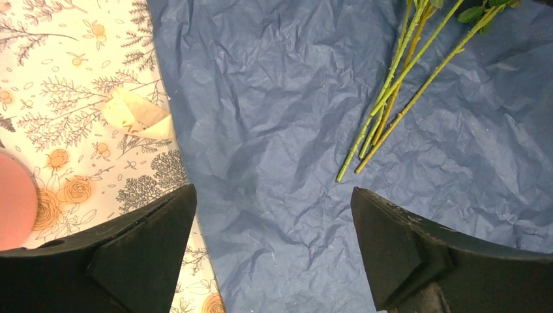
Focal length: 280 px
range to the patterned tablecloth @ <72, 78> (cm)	30
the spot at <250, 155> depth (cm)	32
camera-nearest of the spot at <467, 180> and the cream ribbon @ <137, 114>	cream ribbon @ <137, 114>
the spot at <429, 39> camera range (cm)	34
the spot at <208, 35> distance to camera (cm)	31
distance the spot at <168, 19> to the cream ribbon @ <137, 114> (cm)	11
